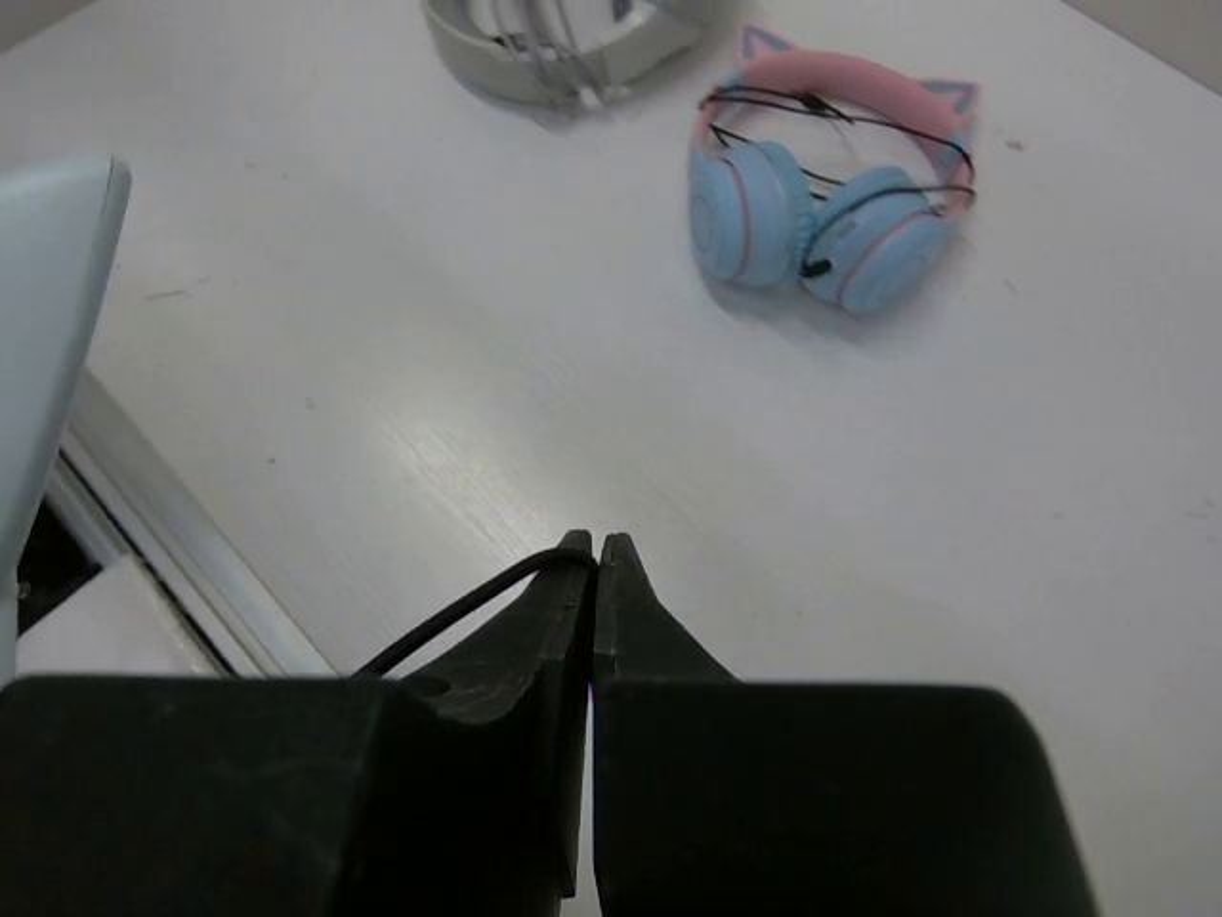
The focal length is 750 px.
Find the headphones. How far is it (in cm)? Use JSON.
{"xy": [860, 243], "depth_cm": 40.3}
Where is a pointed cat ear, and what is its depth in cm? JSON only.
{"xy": [961, 96], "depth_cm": 50.0}
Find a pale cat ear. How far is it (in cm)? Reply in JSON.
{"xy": [757, 42], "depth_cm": 51.1}
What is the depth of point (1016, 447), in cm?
43.5
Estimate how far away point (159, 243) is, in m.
0.482
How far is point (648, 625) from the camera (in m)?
0.094
